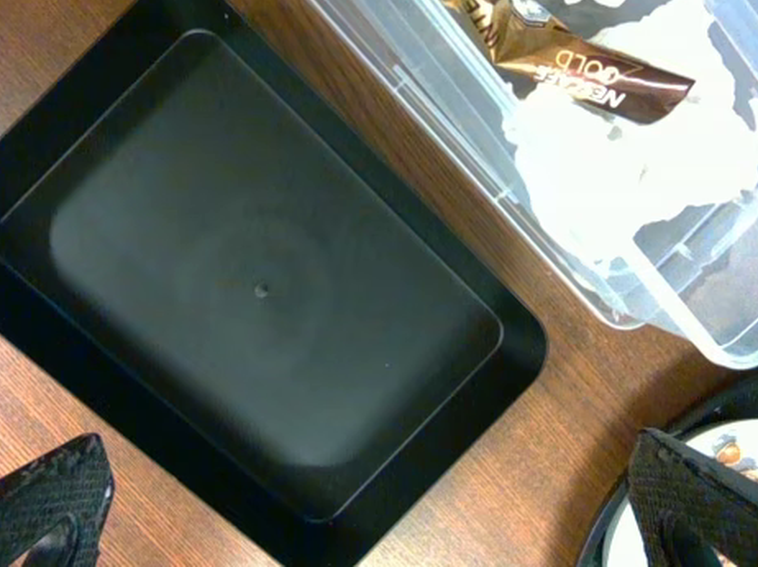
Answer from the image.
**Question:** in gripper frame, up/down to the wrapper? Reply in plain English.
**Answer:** Around 4.7 centimetres up, I think.

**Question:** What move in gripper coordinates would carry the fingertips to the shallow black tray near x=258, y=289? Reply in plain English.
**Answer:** Move the gripper 6.4 centimetres to the left, 6.7 centimetres down and 19.4 centimetres forward.

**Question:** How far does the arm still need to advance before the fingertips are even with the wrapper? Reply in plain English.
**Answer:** It's 22.0 centimetres.

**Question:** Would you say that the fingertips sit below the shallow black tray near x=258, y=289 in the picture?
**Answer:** Yes.

